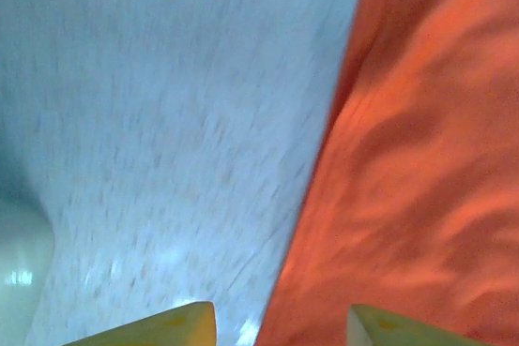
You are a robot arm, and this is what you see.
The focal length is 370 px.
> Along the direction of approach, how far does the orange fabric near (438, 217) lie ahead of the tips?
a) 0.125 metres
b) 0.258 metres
a) 0.125 metres
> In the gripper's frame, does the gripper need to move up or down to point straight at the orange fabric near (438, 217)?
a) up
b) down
b) down
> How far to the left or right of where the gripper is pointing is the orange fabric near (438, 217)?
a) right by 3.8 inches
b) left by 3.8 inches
a) right by 3.8 inches
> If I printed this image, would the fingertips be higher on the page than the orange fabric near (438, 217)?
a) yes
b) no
b) no
